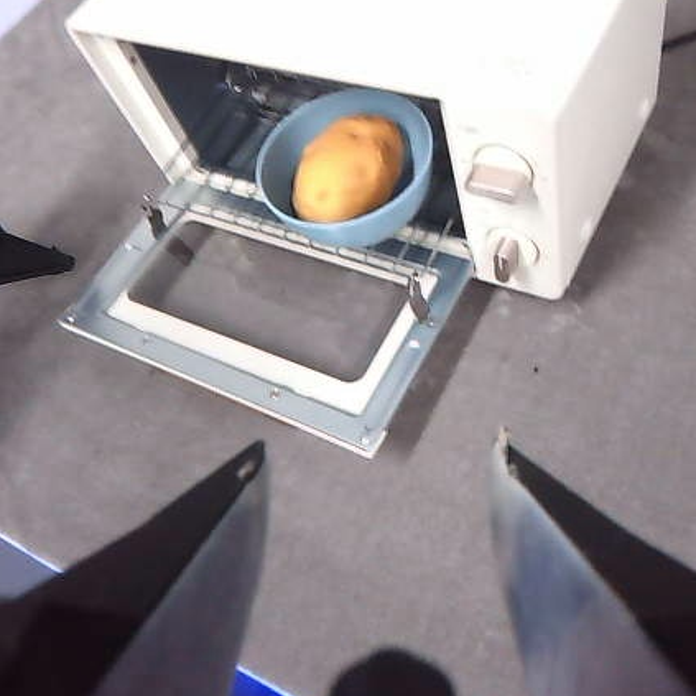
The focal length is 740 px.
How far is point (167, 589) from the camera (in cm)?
8.2
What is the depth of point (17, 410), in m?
0.606
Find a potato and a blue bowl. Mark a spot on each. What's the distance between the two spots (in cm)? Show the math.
Potato: pixel (351, 167), depth ≈ 47.5 cm
Blue bowl: pixel (285, 145), depth ≈ 51.4 cm
Gap across the image ≈ 5.2 cm
Depth gap = 51.4 - 47.5 = 3.9 cm
Distance = √(gap across the image² + depth gap²) = √(5.2² + 3.9²) = 6.5 cm
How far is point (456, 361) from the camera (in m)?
0.547
